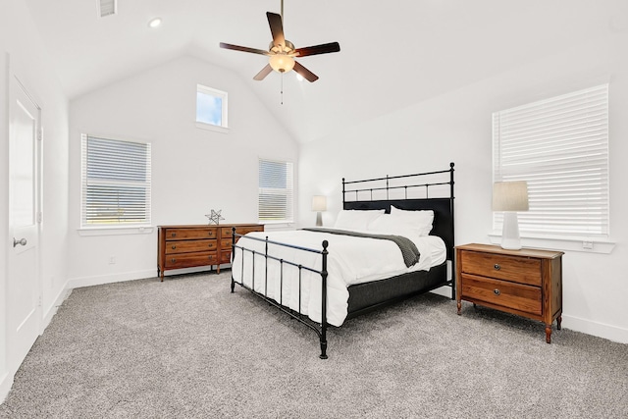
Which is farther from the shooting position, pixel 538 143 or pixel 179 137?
pixel 179 137

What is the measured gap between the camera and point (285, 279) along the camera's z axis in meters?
2.86

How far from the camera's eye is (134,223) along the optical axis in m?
4.69

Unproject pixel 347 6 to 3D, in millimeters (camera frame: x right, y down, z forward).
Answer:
(382, -2290, 3371)

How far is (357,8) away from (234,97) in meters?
3.08

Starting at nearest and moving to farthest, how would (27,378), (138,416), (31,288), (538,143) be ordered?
(138,416), (27,378), (31,288), (538,143)

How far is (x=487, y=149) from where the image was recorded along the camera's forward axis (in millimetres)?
3432

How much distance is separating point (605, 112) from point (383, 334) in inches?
108

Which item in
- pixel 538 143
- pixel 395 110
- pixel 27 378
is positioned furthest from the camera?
pixel 395 110

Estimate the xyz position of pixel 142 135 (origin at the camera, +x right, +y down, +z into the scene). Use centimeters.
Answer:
(-270, -116, 472)

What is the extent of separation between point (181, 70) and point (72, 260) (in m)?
3.40

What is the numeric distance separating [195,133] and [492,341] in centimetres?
508

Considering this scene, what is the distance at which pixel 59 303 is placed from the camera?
3.40 m

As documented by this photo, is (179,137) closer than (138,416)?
No

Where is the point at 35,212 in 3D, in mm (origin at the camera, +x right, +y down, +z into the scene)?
(-2373, 25, 2551)

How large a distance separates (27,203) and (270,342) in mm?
2219

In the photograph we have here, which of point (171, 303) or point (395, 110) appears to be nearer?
point (171, 303)

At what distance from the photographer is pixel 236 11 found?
3863 millimetres

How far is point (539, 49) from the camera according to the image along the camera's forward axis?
292cm

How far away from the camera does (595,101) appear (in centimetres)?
268

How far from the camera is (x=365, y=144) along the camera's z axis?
16.3 feet

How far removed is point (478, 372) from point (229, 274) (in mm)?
3924

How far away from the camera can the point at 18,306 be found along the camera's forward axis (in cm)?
212
